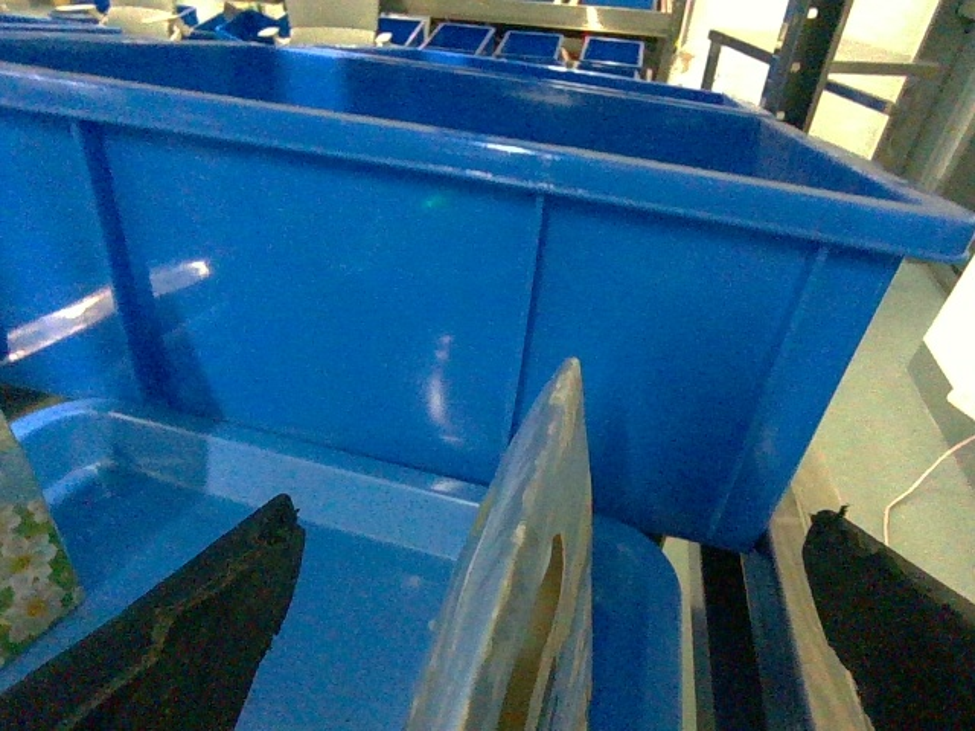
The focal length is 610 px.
Measured from the fingertips, the blue bin at pixel <384, 270> is 16.9 cm away.
Depth-wise, along the approach, the flower gift bag lies in front of the fingers by 7.5 cm.
To center on the flower gift bag, the arm must translate left.
